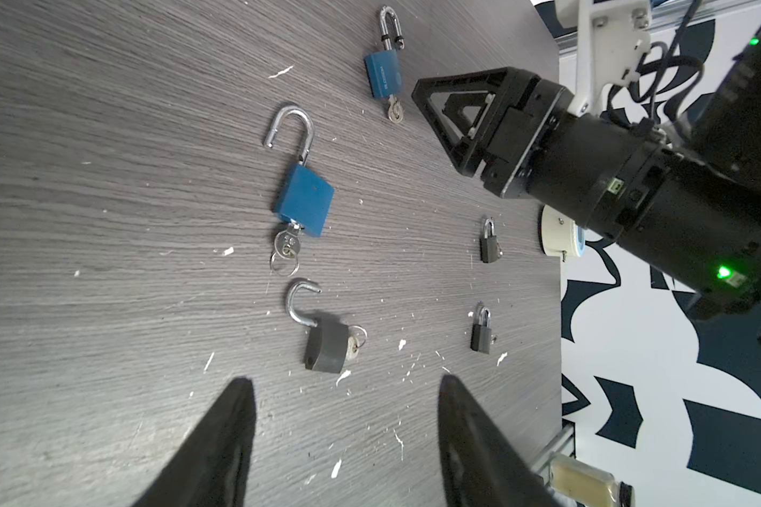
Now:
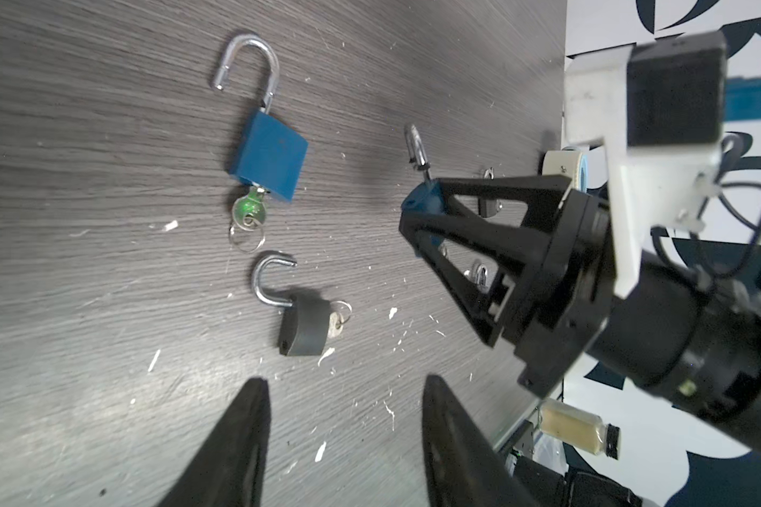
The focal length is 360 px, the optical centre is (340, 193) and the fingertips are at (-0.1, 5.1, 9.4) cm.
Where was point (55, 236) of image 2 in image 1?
[150, 253]
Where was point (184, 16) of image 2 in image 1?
[247, 93]
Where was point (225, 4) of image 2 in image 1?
[276, 83]
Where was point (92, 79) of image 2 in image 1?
[184, 139]
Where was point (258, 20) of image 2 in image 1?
[299, 95]
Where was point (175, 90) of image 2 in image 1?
[238, 147]
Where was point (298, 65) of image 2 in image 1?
[328, 128]
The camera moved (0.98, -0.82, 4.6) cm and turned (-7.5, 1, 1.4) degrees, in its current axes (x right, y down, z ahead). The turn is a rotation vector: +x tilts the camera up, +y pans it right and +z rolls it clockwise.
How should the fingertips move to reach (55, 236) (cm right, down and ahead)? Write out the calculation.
In image 1: (150, 253)
Lens distortion: small
Without the rotation = (150, 253) rotated by (7.5, -1, -1.4) degrees = (146, 210)
Parallax in x = 146 - 55 = 91 px
Pixels from centre = 146 - 340 = -194 px
Depth = (focal length * move right - pixels from centre * move ahead) / parallax = (360 * 0.98 - (-194) * 4.6) / 91 = (352.8 - (-892.4)) / 91 = 1245.2 / 91 = 13.7 cm
Right of the camera = (x - centre x) * depth / focal length = (55 - 340) * 13.7 / 360 = -10.8 cm
Down from the camera = (y - centre y) * depth / focal length = (236 - 193) * 13.7 / 360 = 1.6 cm
Offset = (right, down, depth) - fingertips = (-10.8, 1.6, 13.7) - (-0.1, 5.1, 9.4) = (-10.7, -3.5, 4.3) cm
If I closed now, would that point be between the fingertips? no
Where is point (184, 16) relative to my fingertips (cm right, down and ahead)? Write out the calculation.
In image 1: (247, 93)
Lens distortion: small
Without the rotation = (247, 93) rotated by (7.5, -1, -1.4) degrees = (233, 42)
Parallax in x = 233 - 184 = 49 px
Pixels from centre = 233 - 340 = -107 px
Depth = (focal length * move right - pixels from centre * move ahead) / parallax = (360 * 0.98 - (-107) * 4.6) / 49 = (352.8 - (-492.2)) / 49 = 845 / 49 = 17.2 cm
Right of the camera ~ -7.5 cm
Down from the camera ~ -7.9 cm
Offset = (right, down, depth) - fingertips = (-7.5, -7.9, 17.2) - (-0.1, 5.1, 9.4) = (-7.4, -13.0, 7.8) cm
If I closed now, would that point be between the fingertips? no
